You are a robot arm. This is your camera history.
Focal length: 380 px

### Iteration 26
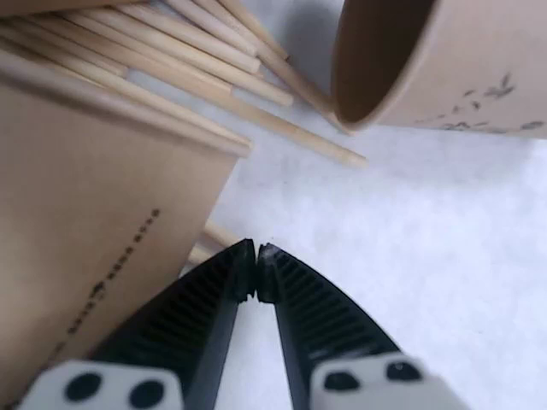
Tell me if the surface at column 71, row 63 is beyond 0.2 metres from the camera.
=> No.
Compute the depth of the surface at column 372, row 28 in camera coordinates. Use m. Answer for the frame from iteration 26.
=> About 0.137 metres.
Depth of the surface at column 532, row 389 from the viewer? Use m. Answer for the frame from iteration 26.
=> About 0.137 metres.

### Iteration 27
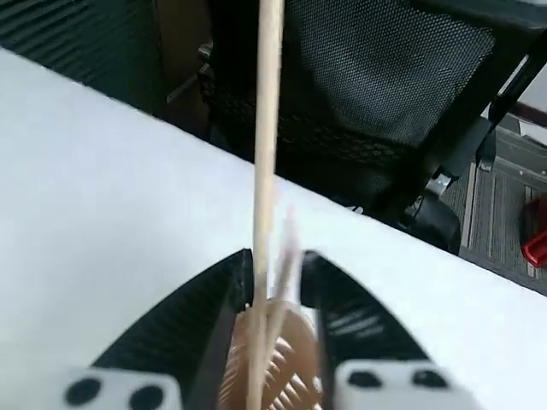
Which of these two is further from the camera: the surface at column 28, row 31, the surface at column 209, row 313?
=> The surface at column 28, row 31.
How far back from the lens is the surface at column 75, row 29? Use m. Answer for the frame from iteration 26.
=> About 0.136 metres.
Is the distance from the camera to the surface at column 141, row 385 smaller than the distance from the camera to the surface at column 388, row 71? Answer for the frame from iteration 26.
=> Yes.

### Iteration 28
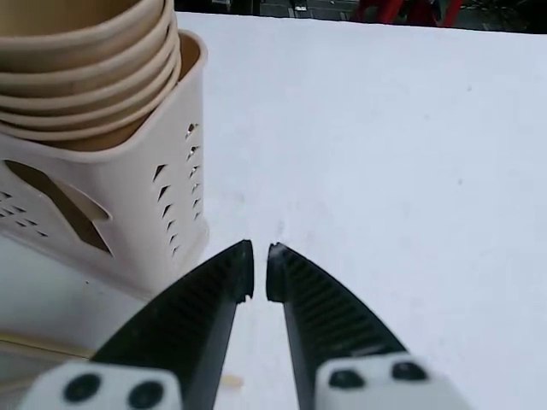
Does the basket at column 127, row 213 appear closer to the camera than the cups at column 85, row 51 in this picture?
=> No.
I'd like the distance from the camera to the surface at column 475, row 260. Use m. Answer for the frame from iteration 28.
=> About 0.303 metres.
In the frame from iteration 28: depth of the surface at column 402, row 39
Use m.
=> About 0.448 metres.
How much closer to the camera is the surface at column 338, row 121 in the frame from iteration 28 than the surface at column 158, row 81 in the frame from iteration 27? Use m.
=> 0.761 metres.
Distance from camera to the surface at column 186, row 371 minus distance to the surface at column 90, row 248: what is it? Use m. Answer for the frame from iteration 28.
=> About -0.136 metres.
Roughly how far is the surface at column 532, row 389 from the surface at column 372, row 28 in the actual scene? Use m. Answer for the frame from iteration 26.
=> About 0.141 metres.
